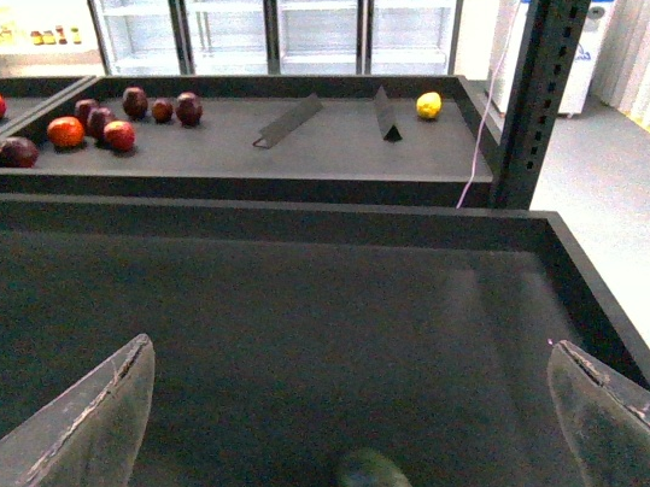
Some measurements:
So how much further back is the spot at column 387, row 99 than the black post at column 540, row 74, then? 2.4 ft
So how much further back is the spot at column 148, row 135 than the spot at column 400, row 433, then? 2.5 ft
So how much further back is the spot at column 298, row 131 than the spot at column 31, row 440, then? 4.1 ft
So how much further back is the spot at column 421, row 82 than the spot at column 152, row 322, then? 2.8 ft
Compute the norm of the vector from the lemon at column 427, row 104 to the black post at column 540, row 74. 2.2 ft
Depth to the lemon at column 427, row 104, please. 4.5 ft
